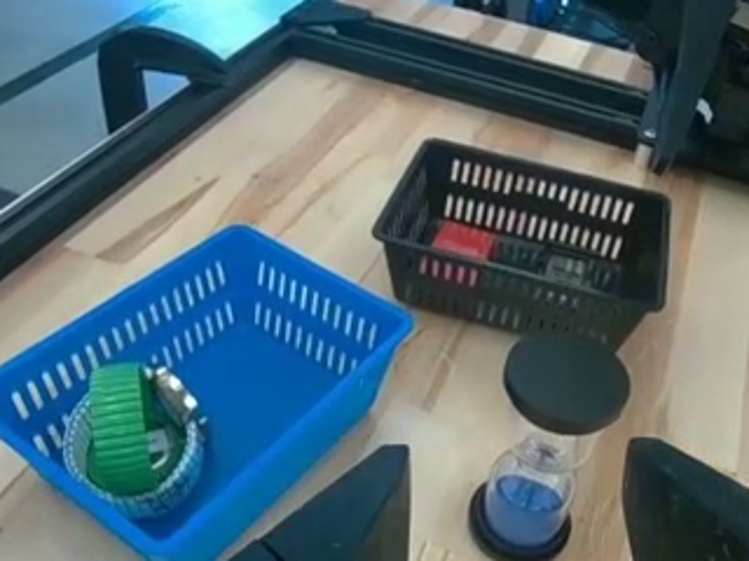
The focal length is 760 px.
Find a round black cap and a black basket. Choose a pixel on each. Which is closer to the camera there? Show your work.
Round black cap: at (562, 370), depth: about 27.6 cm
Black basket: at (579, 241), depth: about 48.1 cm
Comparison: 27.6 < 48.1
Closer to the camera: round black cap
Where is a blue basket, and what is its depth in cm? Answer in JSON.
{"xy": [277, 340], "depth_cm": 39.8}
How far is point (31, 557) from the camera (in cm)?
30.2
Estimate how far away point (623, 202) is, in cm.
46.4
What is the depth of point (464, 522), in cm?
34.0
